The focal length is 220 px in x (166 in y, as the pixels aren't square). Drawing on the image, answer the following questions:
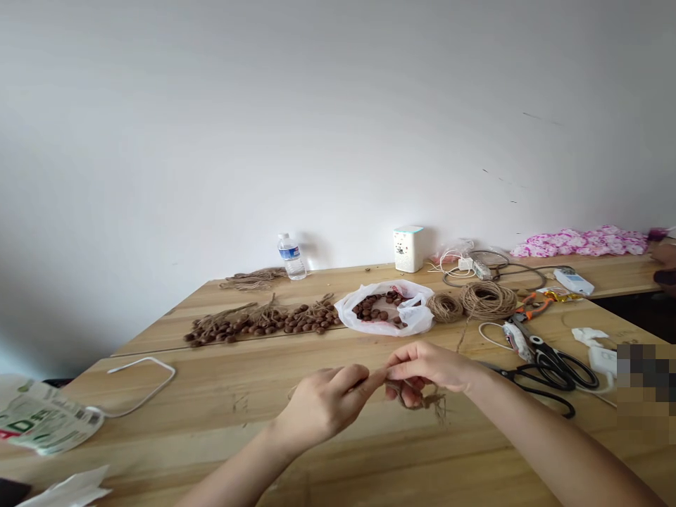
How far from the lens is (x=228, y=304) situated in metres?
0.803

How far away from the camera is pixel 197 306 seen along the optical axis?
82.6cm

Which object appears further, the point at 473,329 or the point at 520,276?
the point at 520,276

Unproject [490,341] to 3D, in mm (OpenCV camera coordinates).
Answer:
(333, 261, 434)

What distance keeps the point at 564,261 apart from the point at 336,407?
113.6 cm

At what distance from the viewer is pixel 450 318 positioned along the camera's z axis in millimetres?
482

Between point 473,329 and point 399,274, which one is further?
point 399,274

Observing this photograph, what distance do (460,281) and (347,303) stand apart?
1.397 feet

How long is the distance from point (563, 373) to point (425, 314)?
0.913 feet

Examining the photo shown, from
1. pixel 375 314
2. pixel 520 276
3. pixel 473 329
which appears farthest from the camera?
pixel 520 276

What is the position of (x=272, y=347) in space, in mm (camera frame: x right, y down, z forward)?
(-146, 292, 563)

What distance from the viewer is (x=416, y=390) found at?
25.9cm

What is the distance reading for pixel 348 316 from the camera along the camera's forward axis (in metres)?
0.515

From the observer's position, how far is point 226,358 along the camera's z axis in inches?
22.11

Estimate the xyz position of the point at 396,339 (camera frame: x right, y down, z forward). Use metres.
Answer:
(0.135, 0.264, 0.496)

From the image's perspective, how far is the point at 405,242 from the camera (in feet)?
2.463

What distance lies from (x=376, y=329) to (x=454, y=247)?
0.540 m

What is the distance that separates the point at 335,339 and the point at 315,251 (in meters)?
0.485

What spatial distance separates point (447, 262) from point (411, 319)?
45.4cm

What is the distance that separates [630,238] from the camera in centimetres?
75.0

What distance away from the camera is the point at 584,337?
37.1cm

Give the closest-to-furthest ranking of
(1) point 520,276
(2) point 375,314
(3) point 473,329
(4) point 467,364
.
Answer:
(4) point 467,364, (3) point 473,329, (2) point 375,314, (1) point 520,276
